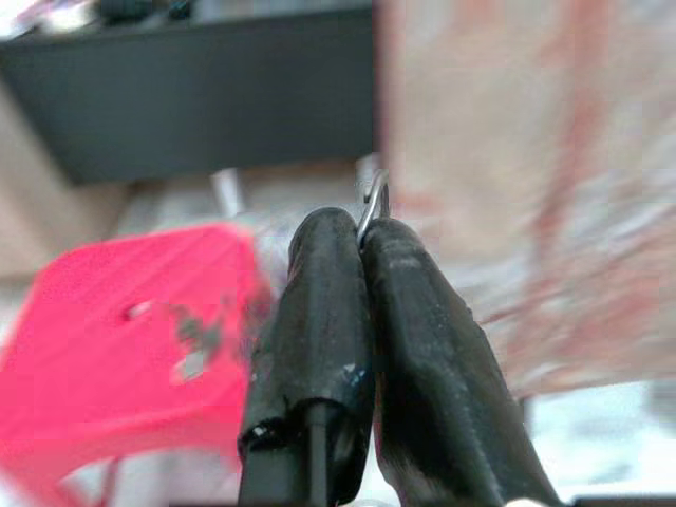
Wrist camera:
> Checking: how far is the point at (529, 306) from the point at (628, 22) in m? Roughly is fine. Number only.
0.24
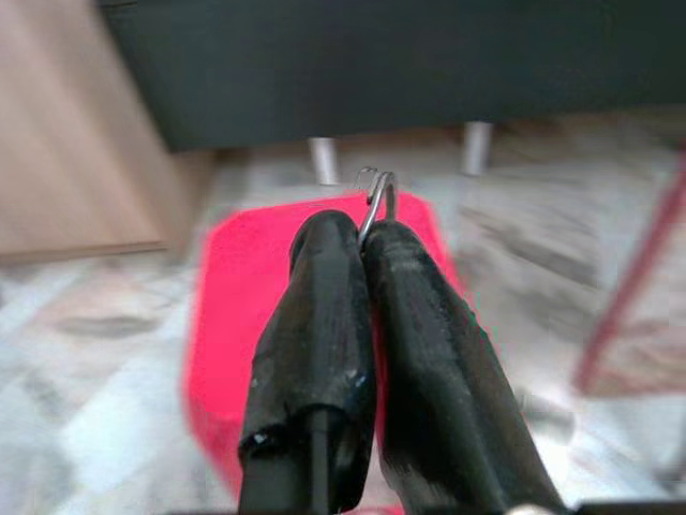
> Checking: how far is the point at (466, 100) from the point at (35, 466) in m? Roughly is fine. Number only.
1.12
